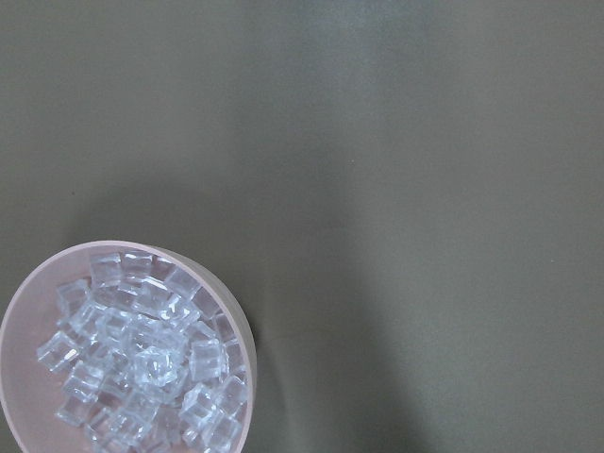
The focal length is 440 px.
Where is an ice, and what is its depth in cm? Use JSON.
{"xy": [204, 359], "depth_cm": 33.6}
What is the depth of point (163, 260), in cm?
33.7
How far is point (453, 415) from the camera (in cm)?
36.2
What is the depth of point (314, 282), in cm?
37.7
